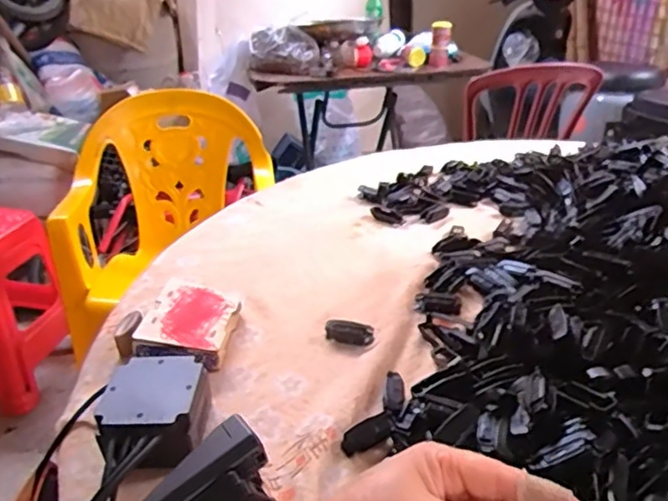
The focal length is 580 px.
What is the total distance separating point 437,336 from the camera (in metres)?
0.60

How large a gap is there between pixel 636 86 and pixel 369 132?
109.6 centimetres

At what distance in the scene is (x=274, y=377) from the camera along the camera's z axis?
21.36 inches

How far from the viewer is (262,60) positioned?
83.04 inches

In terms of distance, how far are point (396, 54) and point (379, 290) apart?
184.2cm

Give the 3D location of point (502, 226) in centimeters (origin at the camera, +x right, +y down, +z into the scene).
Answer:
(22.2, -3.2, 78.1)

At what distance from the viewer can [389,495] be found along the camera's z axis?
0.29 m

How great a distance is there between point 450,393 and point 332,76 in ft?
5.86

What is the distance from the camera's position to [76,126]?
2.25 meters

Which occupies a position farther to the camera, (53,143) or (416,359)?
(53,143)

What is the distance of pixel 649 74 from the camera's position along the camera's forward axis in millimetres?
2303

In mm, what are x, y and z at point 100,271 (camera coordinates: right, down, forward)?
(-600, 55, 1451)

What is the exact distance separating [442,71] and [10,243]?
1590 mm

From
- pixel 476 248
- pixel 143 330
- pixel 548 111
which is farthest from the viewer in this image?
pixel 548 111

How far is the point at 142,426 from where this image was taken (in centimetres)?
42.3

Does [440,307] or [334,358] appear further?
[440,307]

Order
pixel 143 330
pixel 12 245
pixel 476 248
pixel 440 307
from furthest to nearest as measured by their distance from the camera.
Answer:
pixel 12 245 > pixel 476 248 > pixel 440 307 > pixel 143 330

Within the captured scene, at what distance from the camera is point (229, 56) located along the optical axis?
2155 millimetres

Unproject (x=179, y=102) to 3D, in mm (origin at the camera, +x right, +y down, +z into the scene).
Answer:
(-453, -434, 1669)

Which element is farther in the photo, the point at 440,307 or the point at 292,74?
the point at 292,74

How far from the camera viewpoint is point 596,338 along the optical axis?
20.45 inches

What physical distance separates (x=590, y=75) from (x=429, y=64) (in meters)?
0.61

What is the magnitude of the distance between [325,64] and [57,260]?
123.0cm
